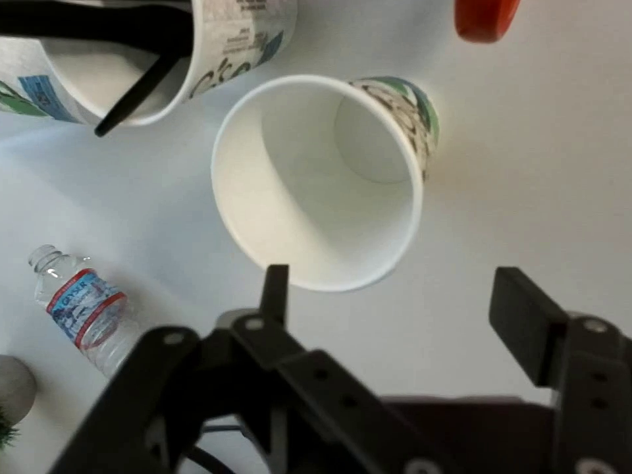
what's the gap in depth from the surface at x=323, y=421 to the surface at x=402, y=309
24.3 centimetres
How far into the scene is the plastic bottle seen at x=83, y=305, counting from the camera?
38.1 centimetres
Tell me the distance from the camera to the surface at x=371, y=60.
27.0 centimetres
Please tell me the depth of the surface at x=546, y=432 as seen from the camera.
8.8 centimetres
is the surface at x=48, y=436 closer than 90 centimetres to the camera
yes
